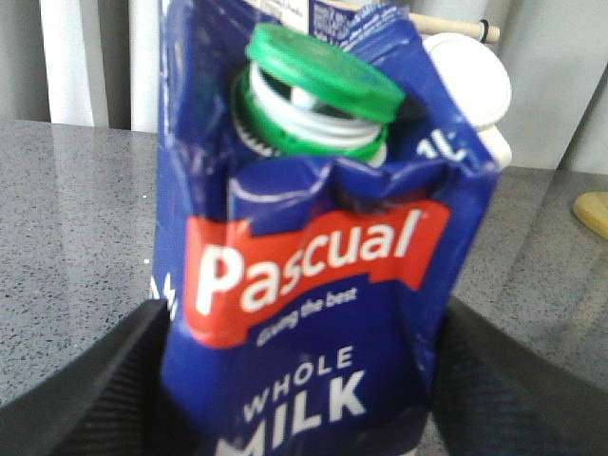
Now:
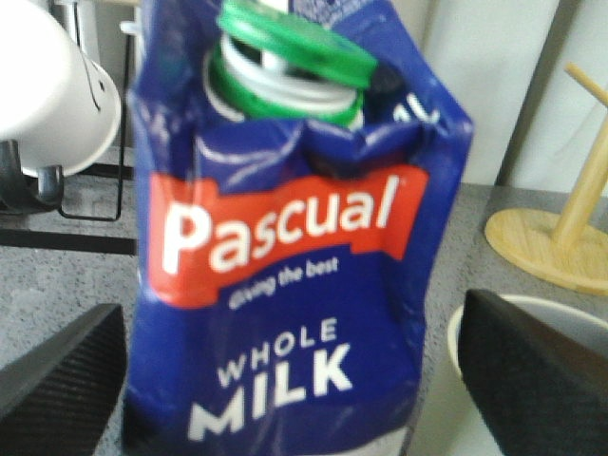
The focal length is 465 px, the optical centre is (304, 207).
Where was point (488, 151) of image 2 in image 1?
[557, 139]
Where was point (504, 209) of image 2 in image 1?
[574, 191]
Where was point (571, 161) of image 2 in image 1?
out of view
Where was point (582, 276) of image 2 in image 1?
out of view
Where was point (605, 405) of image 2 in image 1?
on the gripper
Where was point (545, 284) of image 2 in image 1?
out of view
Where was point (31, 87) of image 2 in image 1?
hidden
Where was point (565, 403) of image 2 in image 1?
on the gripper
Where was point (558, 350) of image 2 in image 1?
on the gripper
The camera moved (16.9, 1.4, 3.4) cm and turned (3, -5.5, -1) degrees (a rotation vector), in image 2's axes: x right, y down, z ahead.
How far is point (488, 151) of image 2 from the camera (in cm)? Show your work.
In image 1: (557, 139)
Lens distortion: small
With the camera's turn undone = (557, 139) rotated by (-3, 5.5, 1) degrees = (617, 165)
Parallax in x = 617 - 488 = 129 px
Pixels from centre = 617 - 304 = 313 px
Depth = (focal length * move right - pixels from centre * move ahead) / parallax = (465 * 16.9 - 313 * 3.4) / 129 = (7858.5 - 1064.2) / 129 = 6794.3 / 129 = 52.7 cm
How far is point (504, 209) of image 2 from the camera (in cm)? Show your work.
In image 1: (574, 191)
Lens distortion: small
With the camera's turn undone = (574, 191) rotated by (-3, 5.5, 1) degrees = (637, 221)
Parallax in x = 637 - 504 = 133 px
Pixels from centre = 637 - 304 = 333 px
Depth = (focal length * move right - pixels from centre * move ahead) / parallax = (465 * 16.9 - 333 * 3.4) / 133 = (7858.5 - 1132.2) / 133 = 6726.3 / 133 = 50.6 cm
